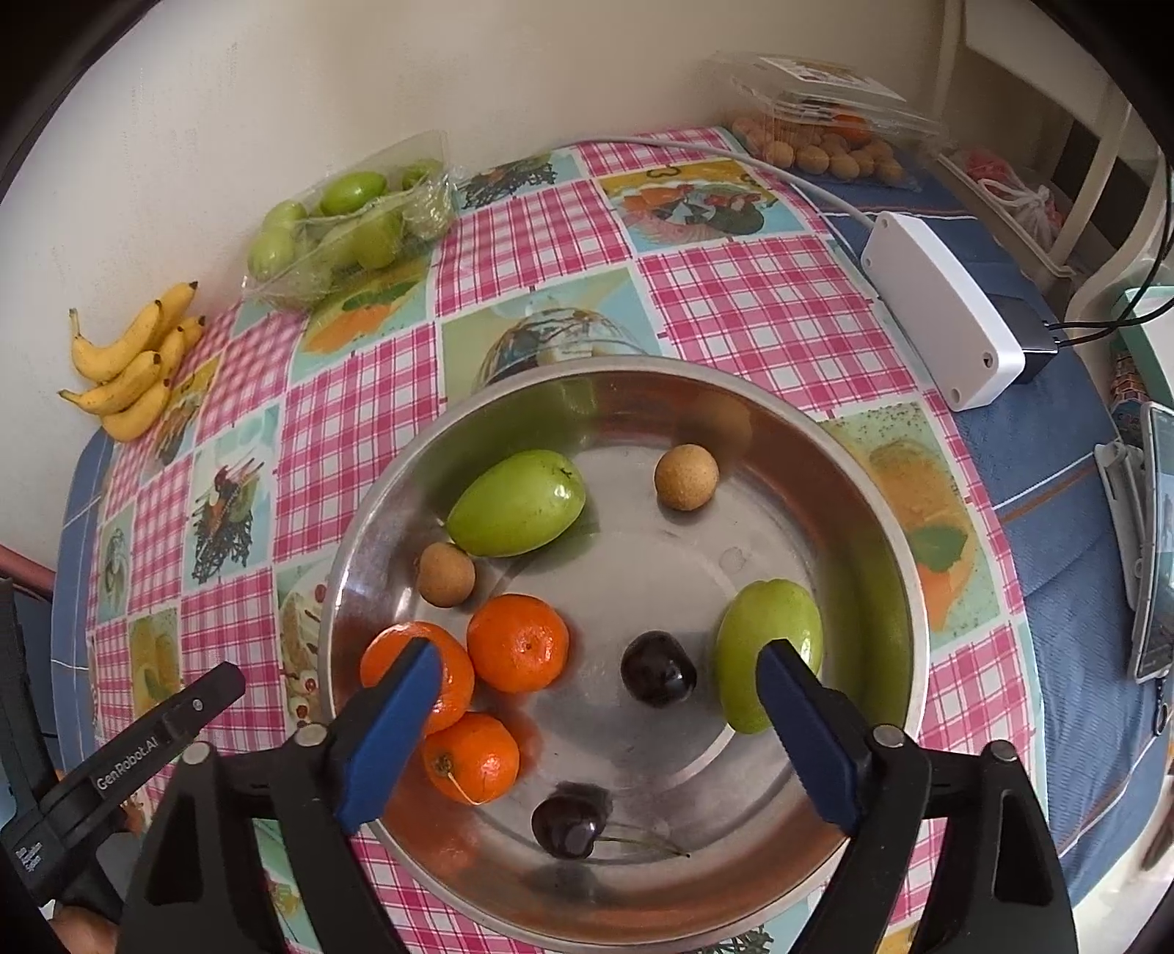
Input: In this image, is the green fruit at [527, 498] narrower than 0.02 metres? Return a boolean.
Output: False
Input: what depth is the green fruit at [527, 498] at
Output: Roughly 0.164 metres.
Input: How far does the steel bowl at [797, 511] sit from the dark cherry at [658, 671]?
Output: Somewhere around 0.084 metres.
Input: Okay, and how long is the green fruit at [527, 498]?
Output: Somewhere around 0.056 metres.
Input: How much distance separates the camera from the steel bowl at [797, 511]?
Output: It's about 0.169 metres away.
